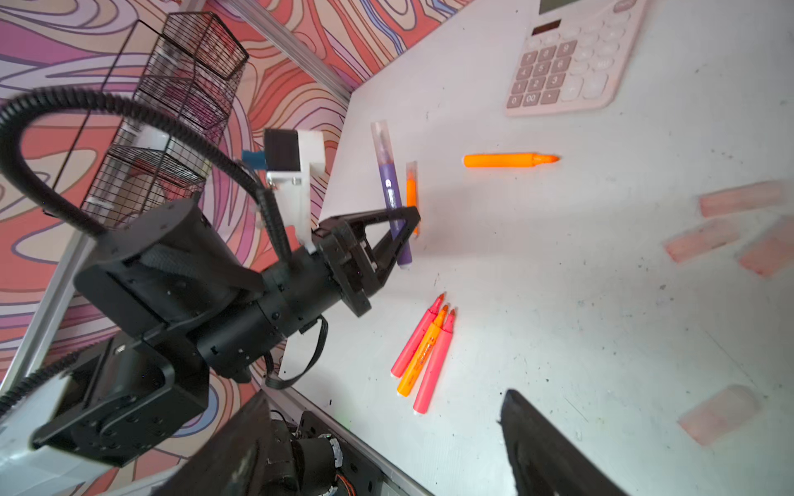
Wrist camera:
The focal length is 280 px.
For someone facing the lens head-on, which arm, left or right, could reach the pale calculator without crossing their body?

left

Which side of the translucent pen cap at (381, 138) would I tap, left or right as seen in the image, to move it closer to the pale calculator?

left

